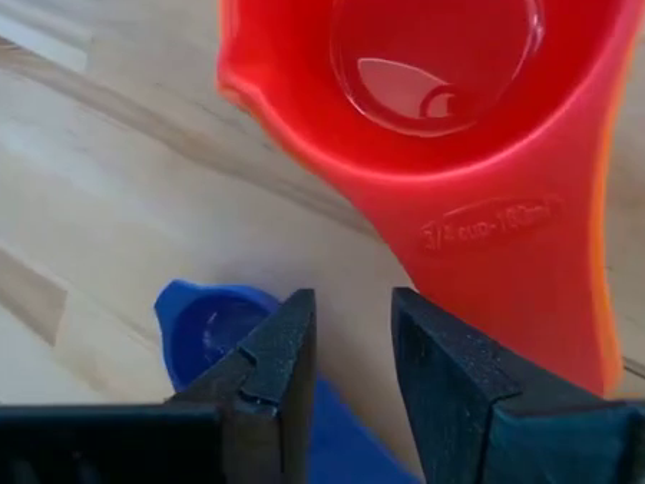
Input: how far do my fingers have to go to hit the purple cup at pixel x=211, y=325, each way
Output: left: 0.05m; down: 0.04m; forward: 0.05m
